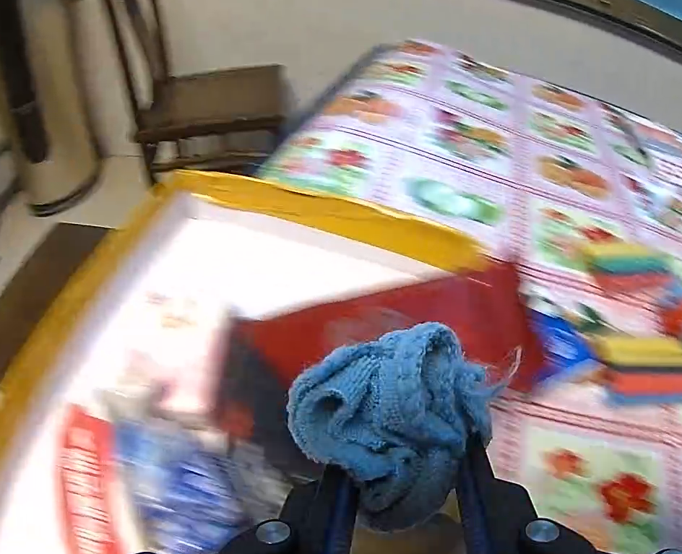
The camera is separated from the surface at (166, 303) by 24.1 centimetres.
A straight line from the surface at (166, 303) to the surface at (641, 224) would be 43.3 centimetres long.
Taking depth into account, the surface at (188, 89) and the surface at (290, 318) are 123.5 centimetres apart.
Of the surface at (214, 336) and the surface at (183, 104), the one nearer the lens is the surface at (214, 336).
